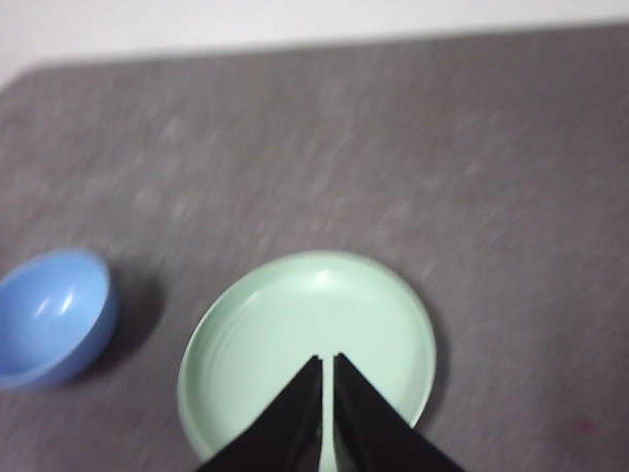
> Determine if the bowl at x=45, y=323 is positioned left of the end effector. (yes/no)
yes
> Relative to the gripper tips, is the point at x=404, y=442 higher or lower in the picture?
lower
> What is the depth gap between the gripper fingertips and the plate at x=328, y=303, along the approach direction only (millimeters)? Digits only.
278
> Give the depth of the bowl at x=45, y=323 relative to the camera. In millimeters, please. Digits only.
466
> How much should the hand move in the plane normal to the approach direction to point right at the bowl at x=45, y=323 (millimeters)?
left 270; down 158
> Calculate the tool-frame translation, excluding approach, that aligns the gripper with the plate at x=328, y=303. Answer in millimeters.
right 2; down 123
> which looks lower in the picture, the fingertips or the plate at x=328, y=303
the fingertips
